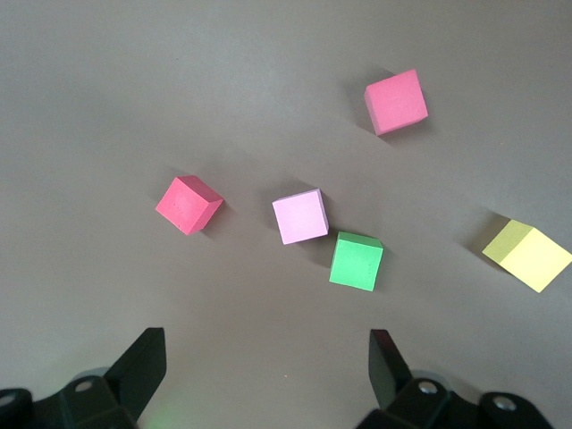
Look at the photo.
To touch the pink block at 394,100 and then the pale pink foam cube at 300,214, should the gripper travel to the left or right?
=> left
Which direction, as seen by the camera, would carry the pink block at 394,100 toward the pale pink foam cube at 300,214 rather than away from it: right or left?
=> left
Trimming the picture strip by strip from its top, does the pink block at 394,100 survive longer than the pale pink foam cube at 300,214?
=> no
